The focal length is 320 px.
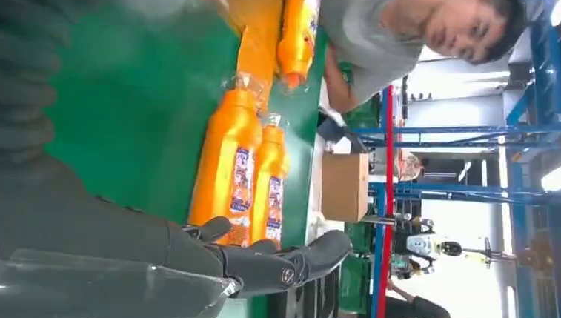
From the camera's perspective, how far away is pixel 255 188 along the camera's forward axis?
48.6cm

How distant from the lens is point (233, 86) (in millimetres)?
496

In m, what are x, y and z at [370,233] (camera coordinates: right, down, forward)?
(0.617, 0.517, 2.233)

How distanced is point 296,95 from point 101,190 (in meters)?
0.543

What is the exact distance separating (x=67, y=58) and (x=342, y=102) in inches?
34.68

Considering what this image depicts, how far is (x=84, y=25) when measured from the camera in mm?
279

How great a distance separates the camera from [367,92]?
1026 mm

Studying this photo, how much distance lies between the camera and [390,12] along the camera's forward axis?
0.822 meters

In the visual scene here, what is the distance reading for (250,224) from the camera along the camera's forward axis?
461 mm

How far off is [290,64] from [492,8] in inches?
18.05

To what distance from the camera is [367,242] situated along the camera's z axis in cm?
221.6

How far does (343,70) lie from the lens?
1.017 meters

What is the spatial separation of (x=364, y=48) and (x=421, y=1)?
0.190m

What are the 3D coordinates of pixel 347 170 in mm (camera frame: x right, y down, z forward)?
(201, 33, 967)

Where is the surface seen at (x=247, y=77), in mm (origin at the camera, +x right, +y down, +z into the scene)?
(-50, -121, 476)

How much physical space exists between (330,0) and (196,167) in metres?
0.658

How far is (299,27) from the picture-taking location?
617 millimetres
